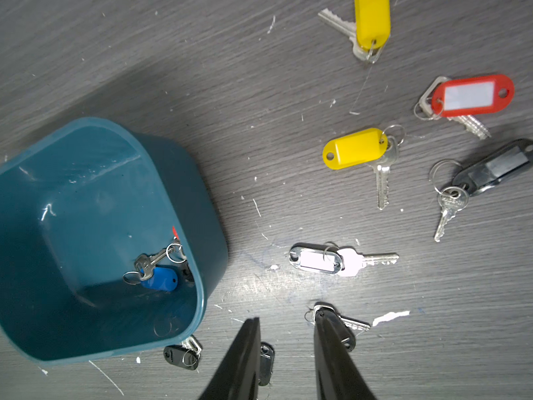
[request] Planning a pinch grasp on the yellow-tagged key located at (359, 147): how wide is it, in centimeters? Format: JSON
[reply] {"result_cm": 2.2}
[request] Estimate how far the red-tagged key located at (483, 95) lies from the black-tagged key located at (517, 156) in the physical scene. I need it in centimeters. Format: JSON
[reply] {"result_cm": 4.3}
[request] please estimate depth for the yellow-tagged key located at (359, 147)
I need it in centimeters. Format: JSON
[reply] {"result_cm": 17.3}
[request] how long the yellow-tagged key located at (359, 147) is, in centimeters? Format: JSON
[reply] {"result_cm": 5.0}
